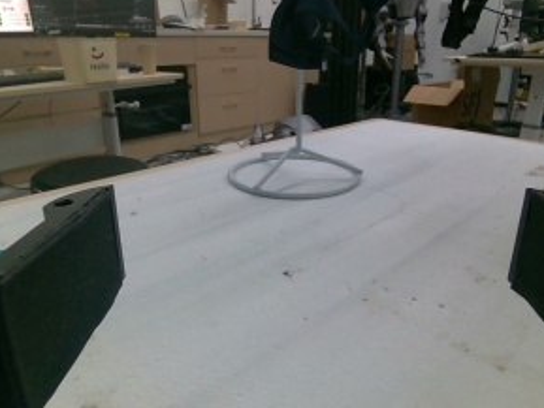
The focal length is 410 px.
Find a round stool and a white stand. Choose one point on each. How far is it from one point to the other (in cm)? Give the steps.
Round stool: pixel (80, 170), depth ≈ 117.5 cm
White stand: pixel (296, 153), depth ≈ 47.8 cm
Difference in the image plane ≈ 58.6 cm
Depth difference = 117.5 - 47.8 = 69.7 cm
Distance = sqrt(difference in the image plane^2 + depth difference^2) = sqrt(58.6^2 + 69.7^2) = 91.1 cm
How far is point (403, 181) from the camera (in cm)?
41.1
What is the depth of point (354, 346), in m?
0.188
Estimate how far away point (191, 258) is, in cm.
26.5
